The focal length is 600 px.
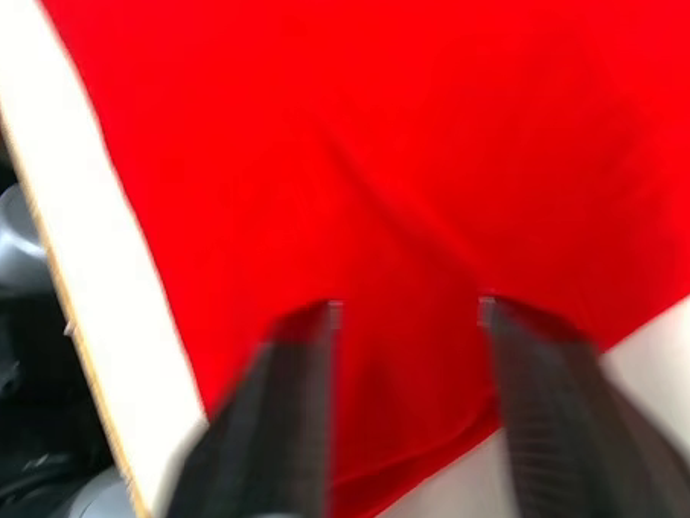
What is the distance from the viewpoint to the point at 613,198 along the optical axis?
115 millimetres

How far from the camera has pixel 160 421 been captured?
16.5 cm

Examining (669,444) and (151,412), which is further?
(151,412)

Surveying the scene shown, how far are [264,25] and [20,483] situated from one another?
0.786ft

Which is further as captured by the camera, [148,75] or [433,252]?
[148,75]

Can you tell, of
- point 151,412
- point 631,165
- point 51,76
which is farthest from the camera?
point 51,76

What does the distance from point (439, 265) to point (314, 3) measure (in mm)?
101

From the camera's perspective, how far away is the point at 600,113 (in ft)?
0.40

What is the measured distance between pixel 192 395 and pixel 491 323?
9.5 cm

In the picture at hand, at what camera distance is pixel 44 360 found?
314mm

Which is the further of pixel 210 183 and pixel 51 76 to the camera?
pixel 51 76

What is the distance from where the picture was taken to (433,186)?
13.7 cm

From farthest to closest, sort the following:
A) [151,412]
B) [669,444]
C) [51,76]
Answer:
[51,76], [151,412], [669,444]

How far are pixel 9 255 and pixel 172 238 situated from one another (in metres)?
0.23

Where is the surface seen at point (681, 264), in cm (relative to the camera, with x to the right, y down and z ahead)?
(6.3, 0.1, 10.9)

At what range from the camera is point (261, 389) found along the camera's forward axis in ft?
0.24

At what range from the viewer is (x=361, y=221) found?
0.15 metres

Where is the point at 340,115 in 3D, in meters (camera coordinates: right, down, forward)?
(-0.001, -0.039, 0.160)

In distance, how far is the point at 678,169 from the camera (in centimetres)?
11.3

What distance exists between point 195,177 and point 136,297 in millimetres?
40

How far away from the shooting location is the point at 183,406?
16.2 centimetres

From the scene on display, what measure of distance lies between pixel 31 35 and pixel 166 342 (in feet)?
0.57

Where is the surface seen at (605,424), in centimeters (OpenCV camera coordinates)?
(2.8, 1.8, 6.3)
